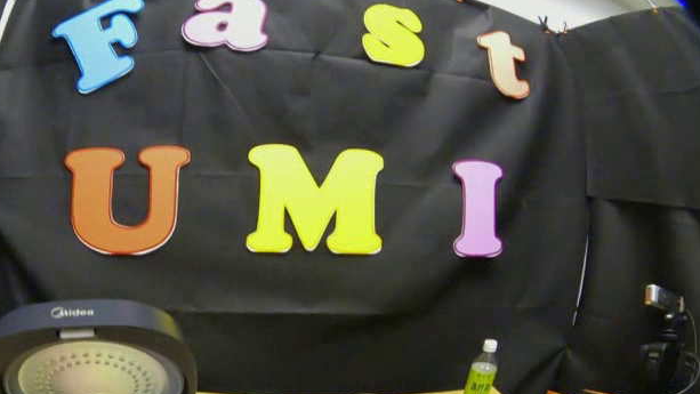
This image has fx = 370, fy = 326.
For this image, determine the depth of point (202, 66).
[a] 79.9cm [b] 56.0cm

a

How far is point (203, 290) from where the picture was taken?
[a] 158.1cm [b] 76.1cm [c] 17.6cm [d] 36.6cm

b

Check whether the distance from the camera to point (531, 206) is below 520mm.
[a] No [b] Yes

a

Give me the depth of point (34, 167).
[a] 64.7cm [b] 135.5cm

a

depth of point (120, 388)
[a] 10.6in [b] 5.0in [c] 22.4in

a

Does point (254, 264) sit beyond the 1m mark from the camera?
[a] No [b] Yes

a

